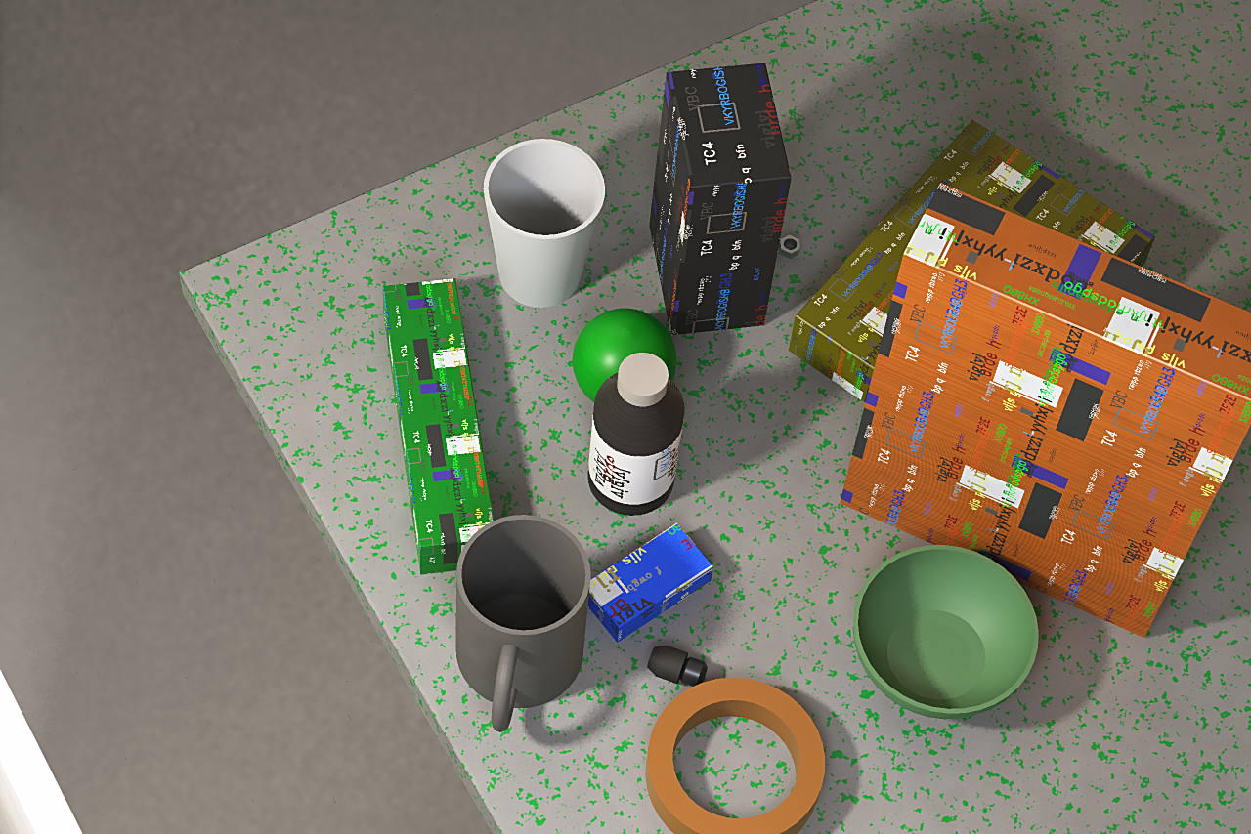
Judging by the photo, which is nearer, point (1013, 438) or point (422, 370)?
point (1013, 438)

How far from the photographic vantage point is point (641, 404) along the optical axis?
168.2 cm

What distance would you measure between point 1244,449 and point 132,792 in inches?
48.27

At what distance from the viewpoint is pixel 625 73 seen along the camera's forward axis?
3.080 metres

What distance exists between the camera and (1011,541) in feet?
5.685

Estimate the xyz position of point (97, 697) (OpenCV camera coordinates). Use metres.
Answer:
(-0.502, 0.267, 2.679)

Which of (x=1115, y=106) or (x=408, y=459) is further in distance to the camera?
(x=1115, y=106)

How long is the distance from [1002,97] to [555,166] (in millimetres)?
344

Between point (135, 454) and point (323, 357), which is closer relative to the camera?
point (323, 357)

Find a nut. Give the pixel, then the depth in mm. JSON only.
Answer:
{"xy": [790, 241], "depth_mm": 1884}

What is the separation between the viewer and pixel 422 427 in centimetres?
175.7

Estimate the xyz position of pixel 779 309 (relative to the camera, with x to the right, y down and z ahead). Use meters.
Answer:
(0.102, -0.071, 1.861)

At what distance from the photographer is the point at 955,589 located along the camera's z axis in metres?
1.748

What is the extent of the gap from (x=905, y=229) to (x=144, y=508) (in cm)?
116.6

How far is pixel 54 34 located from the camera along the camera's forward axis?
3064 mm

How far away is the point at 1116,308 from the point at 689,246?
0.324m

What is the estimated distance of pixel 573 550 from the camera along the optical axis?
1.658 m

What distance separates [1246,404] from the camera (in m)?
1.509
